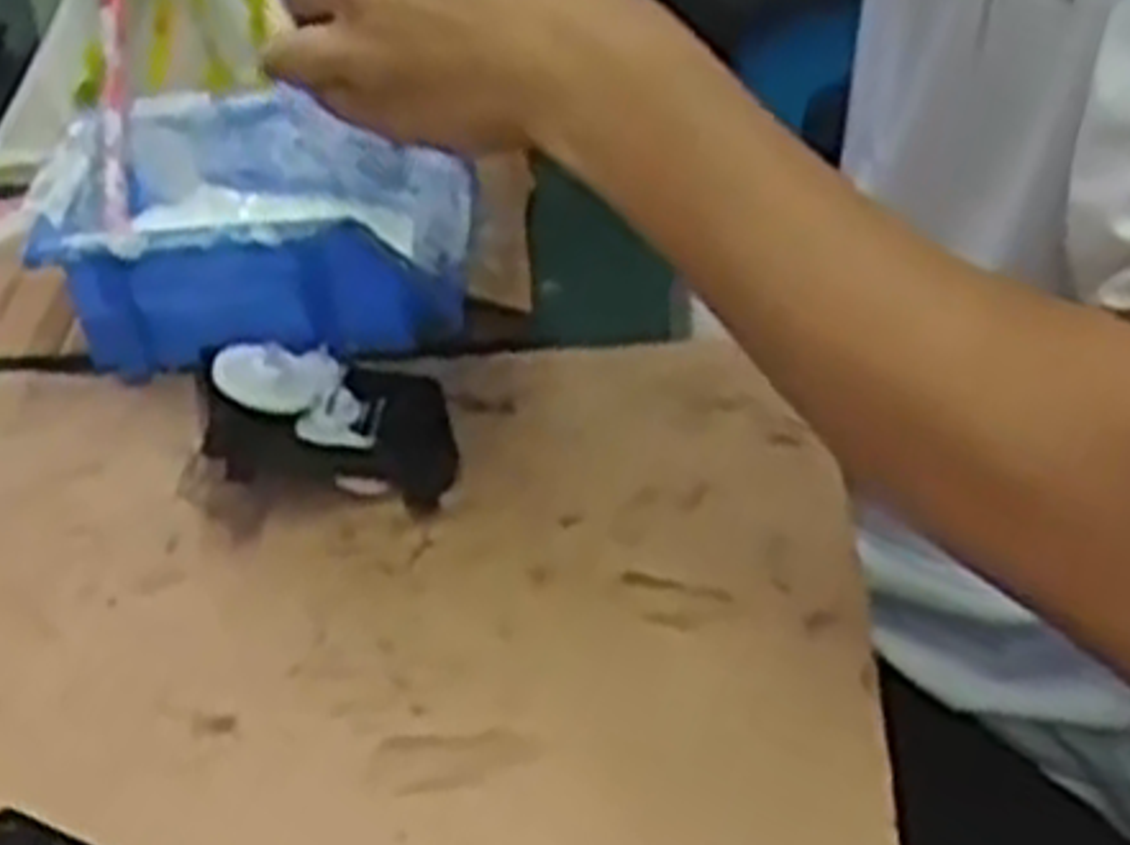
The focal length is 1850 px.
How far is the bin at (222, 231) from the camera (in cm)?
86.0
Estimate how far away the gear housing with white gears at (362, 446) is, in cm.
74.8
